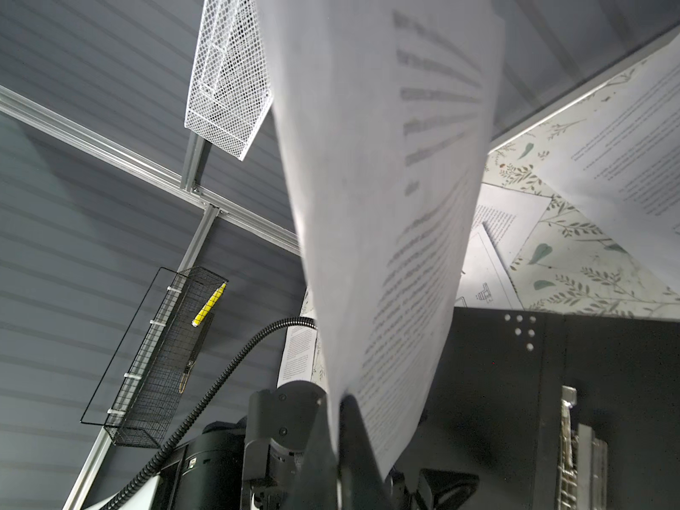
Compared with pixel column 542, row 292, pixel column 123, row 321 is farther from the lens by 39.7 cm.
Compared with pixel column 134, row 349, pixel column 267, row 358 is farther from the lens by 17.2 cm.
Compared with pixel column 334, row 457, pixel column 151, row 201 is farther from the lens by 76.3 cm.
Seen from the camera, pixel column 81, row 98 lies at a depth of 67.4 cm.
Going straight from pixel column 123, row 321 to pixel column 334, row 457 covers 87.5 cm.
